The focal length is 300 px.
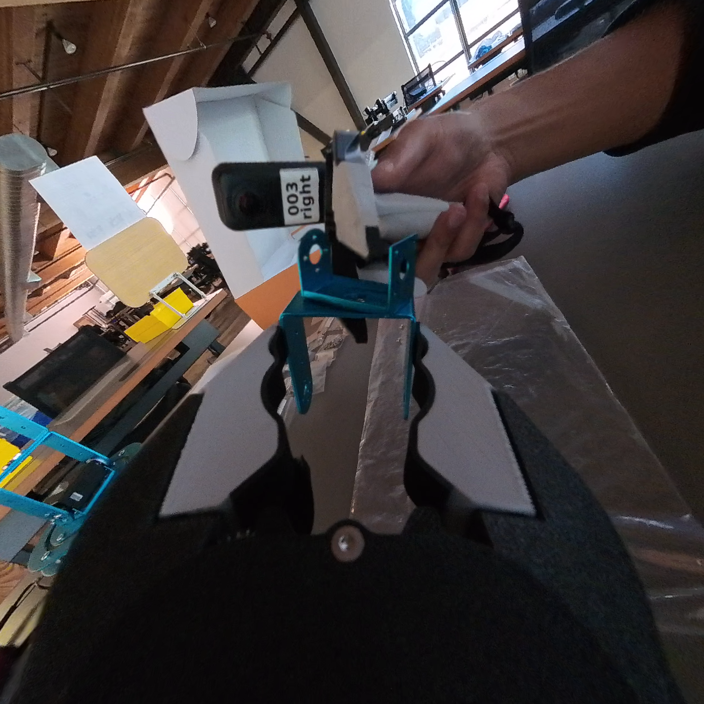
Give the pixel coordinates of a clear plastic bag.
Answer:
(514, 343)

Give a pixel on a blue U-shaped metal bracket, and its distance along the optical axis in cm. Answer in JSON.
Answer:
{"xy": [299, 362], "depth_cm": 14.4}

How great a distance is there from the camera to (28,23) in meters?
2.605

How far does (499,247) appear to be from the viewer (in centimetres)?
24.4

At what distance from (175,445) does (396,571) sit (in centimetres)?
5.9

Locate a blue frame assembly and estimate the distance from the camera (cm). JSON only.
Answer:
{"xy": [32, 504], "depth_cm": 24.4}

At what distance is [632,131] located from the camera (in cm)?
23.6

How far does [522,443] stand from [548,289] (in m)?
0.239

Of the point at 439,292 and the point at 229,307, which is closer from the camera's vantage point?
the point at 439,292

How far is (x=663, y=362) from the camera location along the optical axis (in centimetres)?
17.1

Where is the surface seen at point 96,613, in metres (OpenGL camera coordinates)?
(-0.040, -0.041, -0.047)

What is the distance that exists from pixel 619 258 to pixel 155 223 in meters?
1.438

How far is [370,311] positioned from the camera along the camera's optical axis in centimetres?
11.9

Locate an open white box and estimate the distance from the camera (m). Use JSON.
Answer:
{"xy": [236, 152], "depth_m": 0.566}

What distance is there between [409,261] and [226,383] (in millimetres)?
80

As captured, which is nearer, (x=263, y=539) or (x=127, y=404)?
(x=263, y=539)

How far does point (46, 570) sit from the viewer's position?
0.799 ft

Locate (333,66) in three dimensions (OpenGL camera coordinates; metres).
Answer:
(-0.304, 4.596, -4.756)

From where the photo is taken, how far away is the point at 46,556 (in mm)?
252

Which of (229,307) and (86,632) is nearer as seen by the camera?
(86,632)

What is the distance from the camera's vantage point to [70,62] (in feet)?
12.045
